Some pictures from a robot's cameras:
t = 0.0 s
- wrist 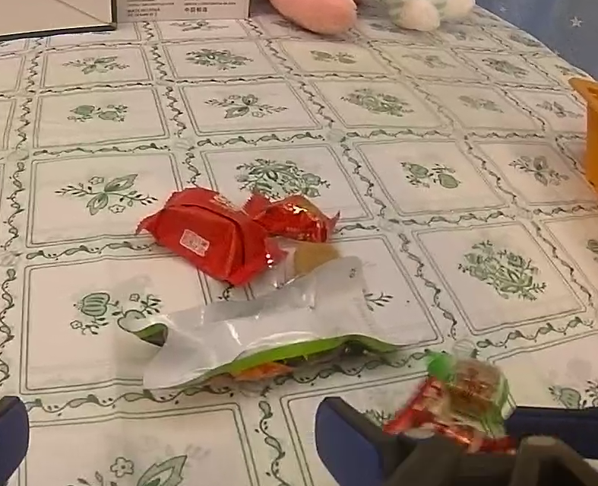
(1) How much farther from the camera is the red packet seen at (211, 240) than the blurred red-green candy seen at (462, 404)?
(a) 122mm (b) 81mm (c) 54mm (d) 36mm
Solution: c
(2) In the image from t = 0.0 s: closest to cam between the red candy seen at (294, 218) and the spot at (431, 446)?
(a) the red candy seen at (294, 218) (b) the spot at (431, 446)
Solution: b
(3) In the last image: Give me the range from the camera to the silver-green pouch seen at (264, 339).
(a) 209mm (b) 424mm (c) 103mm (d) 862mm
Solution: a
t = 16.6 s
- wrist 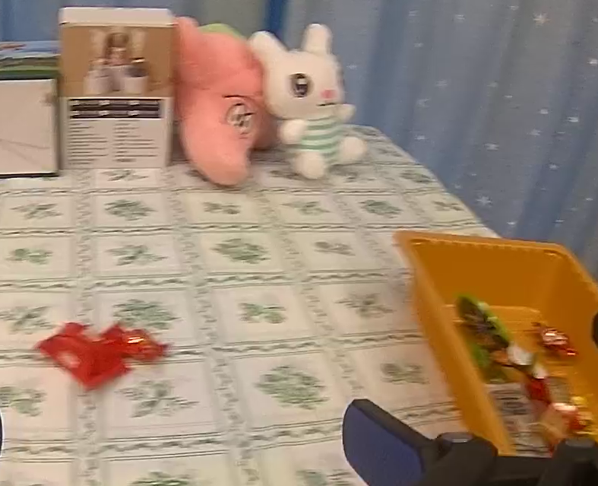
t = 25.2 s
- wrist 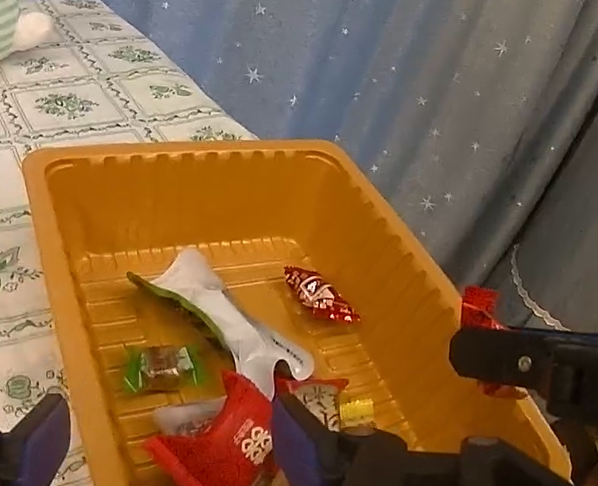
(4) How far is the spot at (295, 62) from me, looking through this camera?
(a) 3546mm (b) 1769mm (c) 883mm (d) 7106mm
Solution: c
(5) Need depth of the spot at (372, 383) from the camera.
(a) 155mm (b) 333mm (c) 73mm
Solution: b
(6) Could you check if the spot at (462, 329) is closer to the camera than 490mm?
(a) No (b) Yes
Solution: b
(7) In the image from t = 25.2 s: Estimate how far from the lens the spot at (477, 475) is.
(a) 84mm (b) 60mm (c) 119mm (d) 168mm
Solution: a
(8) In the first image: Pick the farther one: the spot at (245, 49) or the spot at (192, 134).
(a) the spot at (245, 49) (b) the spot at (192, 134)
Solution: a
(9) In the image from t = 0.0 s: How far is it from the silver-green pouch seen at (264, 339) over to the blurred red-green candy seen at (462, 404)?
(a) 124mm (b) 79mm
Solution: b
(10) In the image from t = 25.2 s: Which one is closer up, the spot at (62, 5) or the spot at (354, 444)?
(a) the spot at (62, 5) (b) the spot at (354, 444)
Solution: b
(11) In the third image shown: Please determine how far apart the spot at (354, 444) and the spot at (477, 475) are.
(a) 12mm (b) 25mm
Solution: b
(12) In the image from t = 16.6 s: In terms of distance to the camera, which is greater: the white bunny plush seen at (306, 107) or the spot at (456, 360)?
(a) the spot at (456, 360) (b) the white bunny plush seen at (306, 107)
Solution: b
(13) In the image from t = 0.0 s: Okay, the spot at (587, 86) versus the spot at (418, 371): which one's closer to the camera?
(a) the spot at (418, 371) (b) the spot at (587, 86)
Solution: a
